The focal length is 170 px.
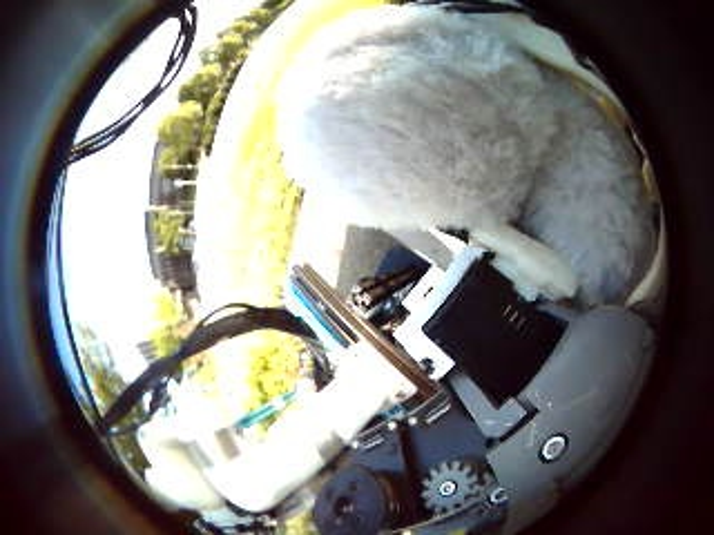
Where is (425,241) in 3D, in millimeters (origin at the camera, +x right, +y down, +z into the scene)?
(163, -51, 389)

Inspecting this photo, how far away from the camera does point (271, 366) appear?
163.7cm

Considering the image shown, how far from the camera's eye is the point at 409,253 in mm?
614

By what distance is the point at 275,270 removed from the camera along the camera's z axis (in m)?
2.068

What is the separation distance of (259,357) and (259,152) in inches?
111.13

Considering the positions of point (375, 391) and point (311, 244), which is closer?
point (375, 391)

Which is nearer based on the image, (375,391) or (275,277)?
(375,391)

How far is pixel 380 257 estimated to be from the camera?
43.59 inches

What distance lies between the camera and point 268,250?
211.6cm

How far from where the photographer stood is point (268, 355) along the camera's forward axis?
1733mm

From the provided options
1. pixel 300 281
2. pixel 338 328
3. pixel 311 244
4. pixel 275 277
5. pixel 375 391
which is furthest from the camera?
pixel 275 277

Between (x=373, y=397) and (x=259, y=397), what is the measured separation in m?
1.986

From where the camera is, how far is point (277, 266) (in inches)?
79.17

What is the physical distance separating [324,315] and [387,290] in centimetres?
14.7

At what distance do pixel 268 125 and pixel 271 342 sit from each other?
9.832ft

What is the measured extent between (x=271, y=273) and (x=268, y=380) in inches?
52.58

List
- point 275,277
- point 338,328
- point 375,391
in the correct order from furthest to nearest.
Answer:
point 275,277, point 338,328, point 375,391

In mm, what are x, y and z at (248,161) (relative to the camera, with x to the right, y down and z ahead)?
(-1874, -1772, 2373)

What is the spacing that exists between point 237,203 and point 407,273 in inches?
144.23

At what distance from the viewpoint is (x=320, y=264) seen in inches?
58.98

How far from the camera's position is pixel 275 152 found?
69.24 inches

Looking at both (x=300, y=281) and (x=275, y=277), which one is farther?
(x=275, y=277)

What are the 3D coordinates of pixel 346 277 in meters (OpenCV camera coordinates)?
(-0.073, 0.113, 1.322)
